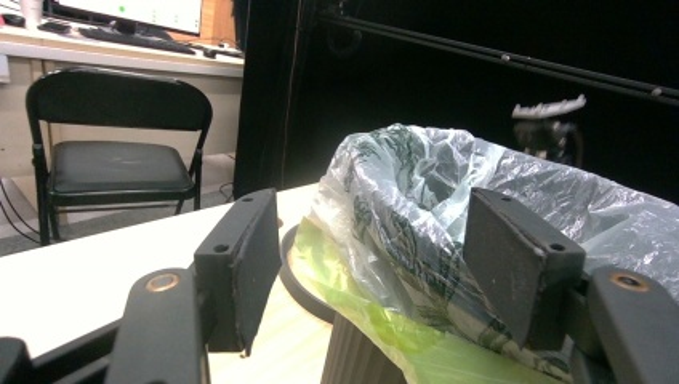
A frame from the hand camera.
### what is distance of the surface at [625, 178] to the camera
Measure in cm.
103.8

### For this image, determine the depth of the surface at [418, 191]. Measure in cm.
26.1

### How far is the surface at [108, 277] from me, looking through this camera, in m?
0.419

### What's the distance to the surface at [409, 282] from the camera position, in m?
0.130

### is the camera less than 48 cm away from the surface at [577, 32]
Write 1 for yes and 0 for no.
0

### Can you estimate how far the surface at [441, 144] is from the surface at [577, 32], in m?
1.093

